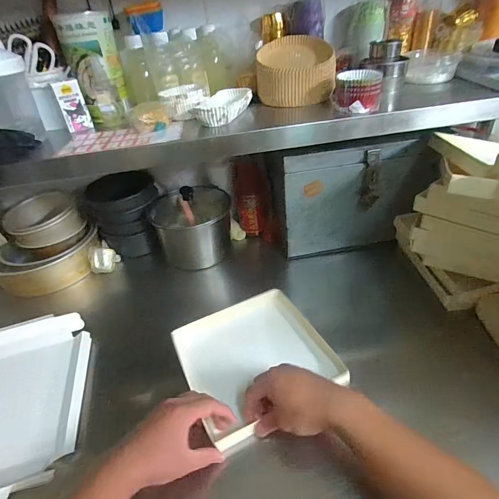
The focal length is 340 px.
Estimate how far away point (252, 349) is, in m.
0.544
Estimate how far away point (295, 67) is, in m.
0.618
